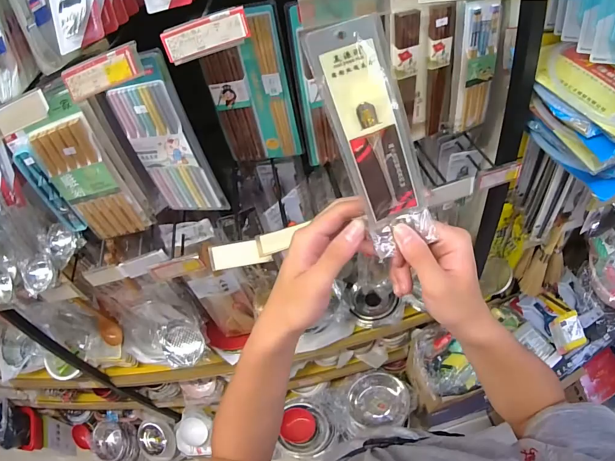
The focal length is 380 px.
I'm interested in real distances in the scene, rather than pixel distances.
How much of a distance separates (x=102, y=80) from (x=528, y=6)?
0.564m

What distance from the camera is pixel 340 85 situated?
0.255 meters

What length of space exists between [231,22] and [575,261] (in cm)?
128.0

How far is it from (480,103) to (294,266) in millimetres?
484

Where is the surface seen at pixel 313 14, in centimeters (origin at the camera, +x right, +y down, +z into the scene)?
(0.1, -28.8, 44.4)

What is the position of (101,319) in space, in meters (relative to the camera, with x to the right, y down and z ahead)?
(-0.576, 0.261, 0.913)

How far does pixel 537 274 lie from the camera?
3.081 feet

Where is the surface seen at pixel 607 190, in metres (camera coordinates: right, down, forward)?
(0.448, -0.044, 0.429)

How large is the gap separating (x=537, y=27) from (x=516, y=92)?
120 mm

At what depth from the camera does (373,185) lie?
11.72 inches

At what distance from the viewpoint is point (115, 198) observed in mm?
552

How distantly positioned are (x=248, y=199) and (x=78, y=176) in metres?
0.387

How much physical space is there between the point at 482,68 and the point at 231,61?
40.1 centimetres

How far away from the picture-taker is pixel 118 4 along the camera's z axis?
0.329 m

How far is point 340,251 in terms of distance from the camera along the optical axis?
0.975 ft

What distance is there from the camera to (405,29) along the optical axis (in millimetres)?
447

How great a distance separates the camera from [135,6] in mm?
360

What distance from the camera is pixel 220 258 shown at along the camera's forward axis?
58.5cm
